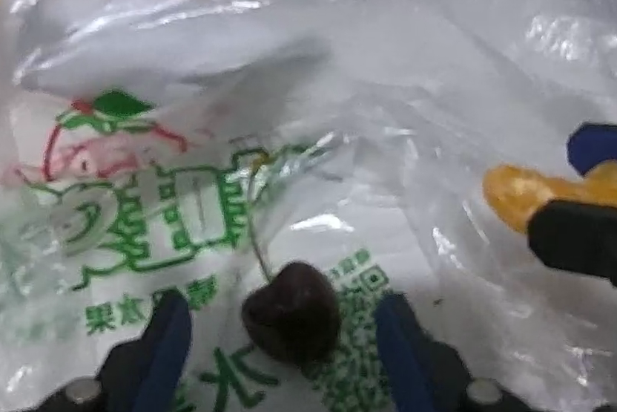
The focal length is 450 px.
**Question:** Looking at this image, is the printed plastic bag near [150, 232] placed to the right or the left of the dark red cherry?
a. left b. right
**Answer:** a. left

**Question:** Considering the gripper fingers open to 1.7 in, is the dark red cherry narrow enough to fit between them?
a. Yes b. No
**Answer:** a. Yes

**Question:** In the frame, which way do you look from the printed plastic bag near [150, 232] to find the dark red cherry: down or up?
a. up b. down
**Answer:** b. down

